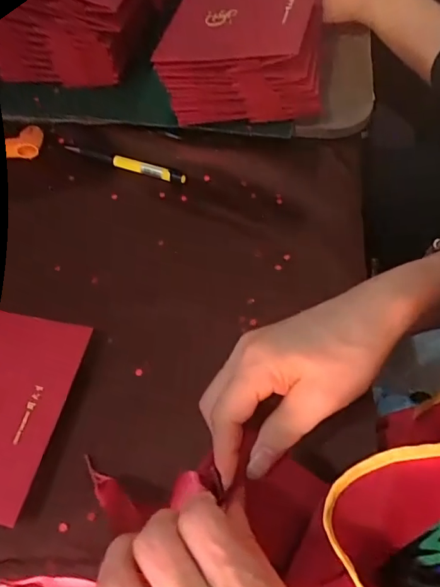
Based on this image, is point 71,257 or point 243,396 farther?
point 71,257

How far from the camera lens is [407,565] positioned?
9.38 inches

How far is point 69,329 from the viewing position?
1.174 ft

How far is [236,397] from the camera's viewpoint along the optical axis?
0.233 m

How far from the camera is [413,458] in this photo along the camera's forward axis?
0.197 meters

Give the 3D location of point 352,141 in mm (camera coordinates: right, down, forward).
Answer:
(133, -152, 471)

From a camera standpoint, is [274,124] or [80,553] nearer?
[80,553]

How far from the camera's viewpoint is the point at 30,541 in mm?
300

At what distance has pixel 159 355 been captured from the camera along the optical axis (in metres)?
0.363

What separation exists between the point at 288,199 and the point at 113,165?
173mm

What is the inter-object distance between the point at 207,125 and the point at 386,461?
361mm

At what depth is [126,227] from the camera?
42.4cm

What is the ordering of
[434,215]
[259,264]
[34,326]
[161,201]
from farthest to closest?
[434,215] → [161,201] → [259,264] → [34,326]

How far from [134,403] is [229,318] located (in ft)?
0.321

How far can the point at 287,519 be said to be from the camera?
0.264m

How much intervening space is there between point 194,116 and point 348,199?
0.169 meters

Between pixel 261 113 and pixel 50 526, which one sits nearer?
pixel 50 526

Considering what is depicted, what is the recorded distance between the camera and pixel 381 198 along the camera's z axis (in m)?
0.736

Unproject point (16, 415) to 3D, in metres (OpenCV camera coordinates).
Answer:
(-0.141, 0.084, 0.325)

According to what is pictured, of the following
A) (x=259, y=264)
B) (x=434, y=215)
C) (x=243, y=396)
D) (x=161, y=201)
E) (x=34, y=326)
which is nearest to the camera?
(x=243, y=396)

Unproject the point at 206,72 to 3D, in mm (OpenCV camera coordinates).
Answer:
(-12, -200, 425)

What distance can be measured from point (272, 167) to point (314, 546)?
0.316m

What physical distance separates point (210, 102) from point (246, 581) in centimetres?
39.5
